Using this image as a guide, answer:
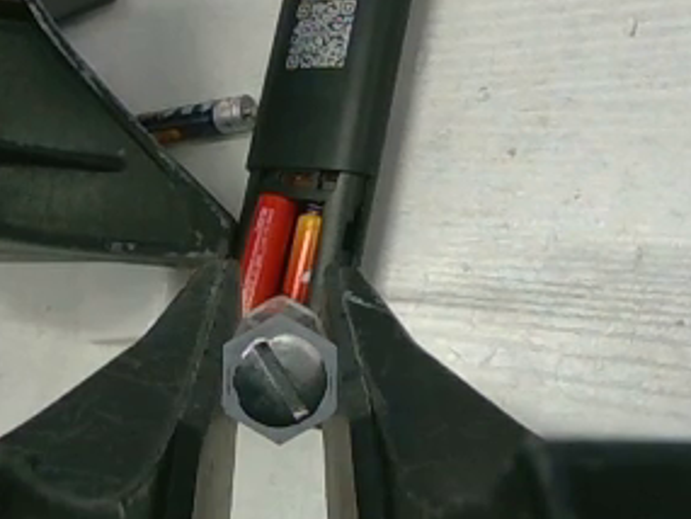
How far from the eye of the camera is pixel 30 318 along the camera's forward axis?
0.958 ft

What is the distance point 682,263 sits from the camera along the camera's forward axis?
20.3cm

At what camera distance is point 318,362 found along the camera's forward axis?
0.354 feet

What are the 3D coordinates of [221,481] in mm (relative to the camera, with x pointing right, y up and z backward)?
(-13, -23, -103)

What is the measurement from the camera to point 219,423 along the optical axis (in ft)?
0.327

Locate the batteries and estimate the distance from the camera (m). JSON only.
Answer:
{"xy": [265, 251], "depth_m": 0.236}

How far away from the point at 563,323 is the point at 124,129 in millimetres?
117

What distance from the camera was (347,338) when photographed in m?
0.111

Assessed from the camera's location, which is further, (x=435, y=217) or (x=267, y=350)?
(x=435, y=217)

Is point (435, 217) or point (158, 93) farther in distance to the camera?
point (158, 93)

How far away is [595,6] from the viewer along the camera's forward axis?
0.738 ft

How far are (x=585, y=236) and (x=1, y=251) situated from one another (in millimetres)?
145

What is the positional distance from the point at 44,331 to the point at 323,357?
201mm

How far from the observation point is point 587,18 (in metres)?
0.225

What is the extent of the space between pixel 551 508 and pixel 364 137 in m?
0.202

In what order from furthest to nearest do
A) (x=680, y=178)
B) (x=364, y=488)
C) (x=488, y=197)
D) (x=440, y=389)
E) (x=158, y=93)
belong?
(x=158, y=93) > (x=488, y=197) > (x=680, y=178) > (x=440, y=389) > (x=364, y=488)

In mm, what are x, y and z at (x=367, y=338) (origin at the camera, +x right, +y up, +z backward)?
(2, -9, -111)

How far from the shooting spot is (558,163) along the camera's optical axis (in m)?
0.221
